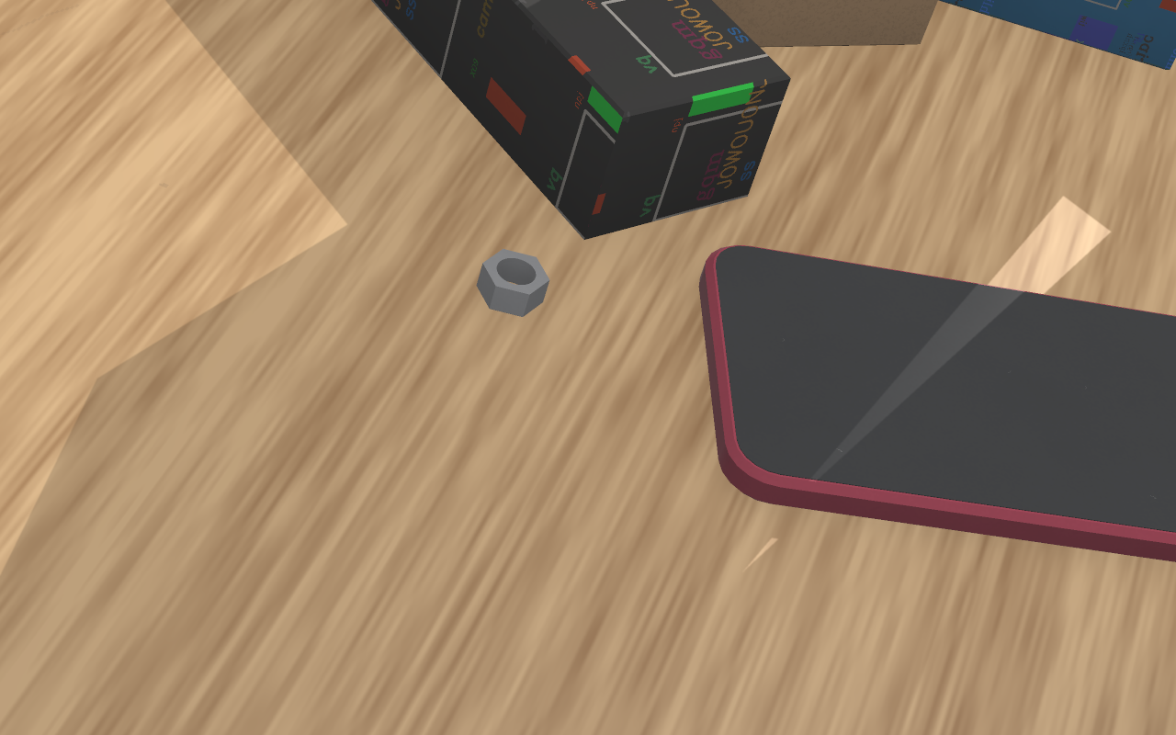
Is the nut at (x=514, y=273) nearer than 100 centimeters to the camera or not?
yep
how far apart the nut at (x=514, y=273) and the spot at (x=99, y=638)
Answer in centimeters. Roughly is fine. Leave out the unit.
14
Tell me the distance from the viewpoint to the spot at (x=711, y=115). Answer in centimeters. Roughly is fine. Leave out the unit.
54
